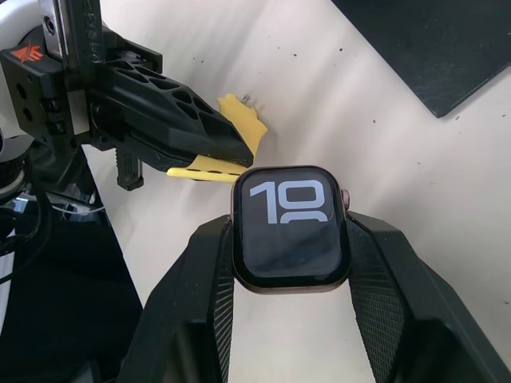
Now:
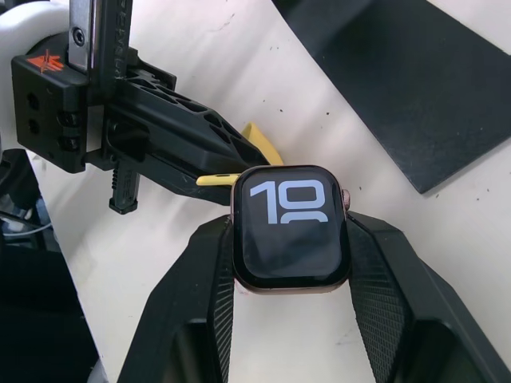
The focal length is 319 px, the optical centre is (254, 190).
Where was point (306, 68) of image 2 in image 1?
[318, 7]
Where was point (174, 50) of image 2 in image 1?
[192, 14]
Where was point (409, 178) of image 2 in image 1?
[426, 102]
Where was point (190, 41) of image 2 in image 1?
[206, 2]
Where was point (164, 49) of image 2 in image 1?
[183, 14]
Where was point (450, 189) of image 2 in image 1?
[473, 108]
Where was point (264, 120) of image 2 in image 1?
[279, 67]
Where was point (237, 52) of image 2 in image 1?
[251, 4]
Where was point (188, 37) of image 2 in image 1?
out of view
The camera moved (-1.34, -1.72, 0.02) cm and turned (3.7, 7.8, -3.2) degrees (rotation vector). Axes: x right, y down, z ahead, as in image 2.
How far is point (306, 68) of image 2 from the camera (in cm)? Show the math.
In image 1: (318, 7)
Lens distortion: small
With the camera's turn undone = (318, 7) rotated by (-3.7, -7.8, 3.2) degrees = (281, 39)
Parallax in y = 39 - 68 = -29 px
Pixels from centre = 39 - 190 = -151 px
Depth = (focal length × move down - pixels from centre × move ahead) / parallax = (319 × (-1.72) - (-151) × 0.02) / (-29) = (-548.68 - (-3.02)) / (-29) = -545.66 / (-29) = 18.8 cm
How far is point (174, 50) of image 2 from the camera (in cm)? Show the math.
In image 1: (192, 14)
Lens distortion: small
With the camera's turn undone = (192, 14) rotated by (-3.7, -7.8, 3.2) degrees = (158, 30)
Parallax in y = 30 - 50 = -20 px
Pixels from centre = 30 - 190 = -160 px
Depth = (focal length × move down - pixels from centre × move ahead) / parallax = (319 × (-1.72) - (-160) × 0.02) / (-20) = (-548.68 - (-3.2)) / (-20) = -545.48 / (-20) = 27.3 cm
